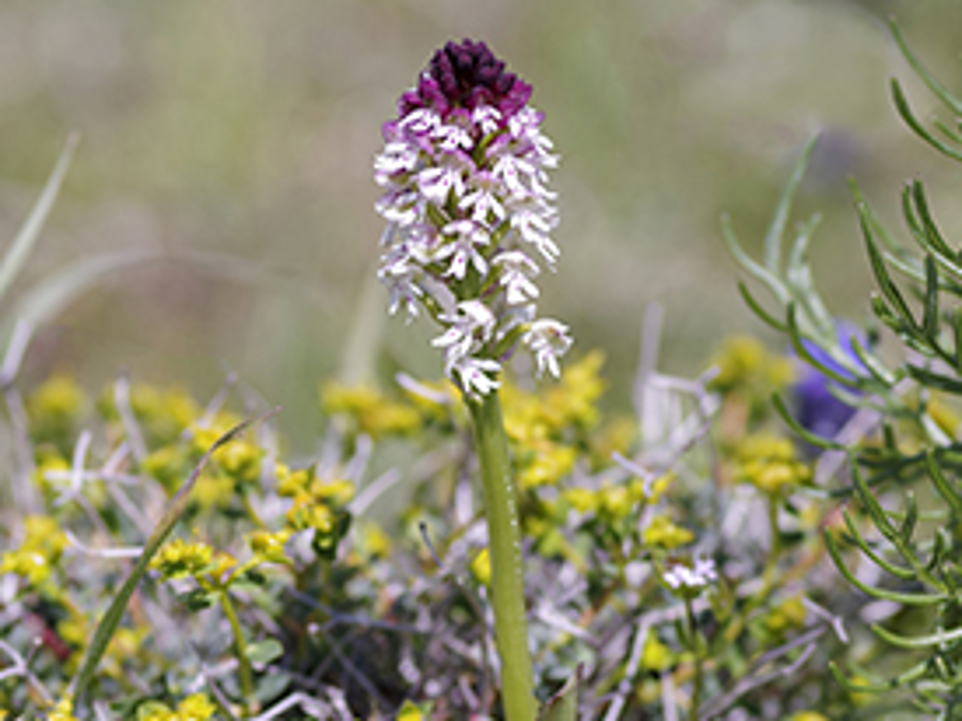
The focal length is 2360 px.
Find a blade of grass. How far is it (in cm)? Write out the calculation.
Location: (141, 568)
Edges: (75, 705), (250, 418)
Apparent span = √((250 − 75)² + (705 − 418)²) = 336 px
Actual span ≈ 4.1 cm
Depth = focal length × actual span ÷ apparent span = 2360 × 4.1 ÷ 336 = 28.8 cm
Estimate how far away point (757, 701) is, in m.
0.34
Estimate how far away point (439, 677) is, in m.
0.34
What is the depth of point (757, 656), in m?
0.33
